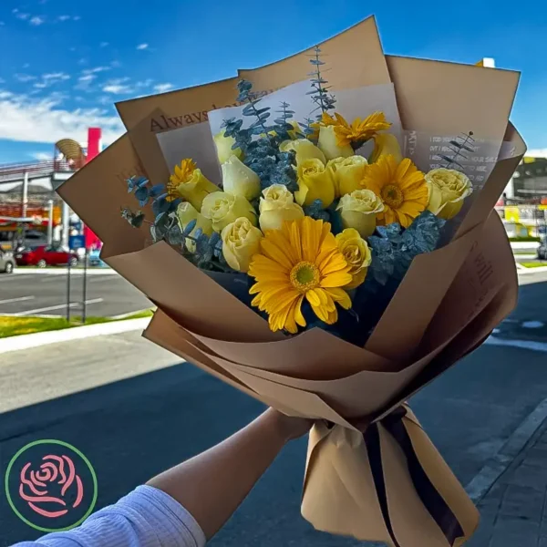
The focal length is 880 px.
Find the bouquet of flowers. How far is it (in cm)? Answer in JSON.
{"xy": [307, 211], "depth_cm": 88.3}
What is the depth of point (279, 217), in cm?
86.2
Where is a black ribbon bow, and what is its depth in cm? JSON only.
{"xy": [414, 472], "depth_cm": 96.1}
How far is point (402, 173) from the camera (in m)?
0.897
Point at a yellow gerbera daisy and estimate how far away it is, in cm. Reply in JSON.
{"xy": [299, 273], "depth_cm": 84.9}
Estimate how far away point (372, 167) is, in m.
0.890
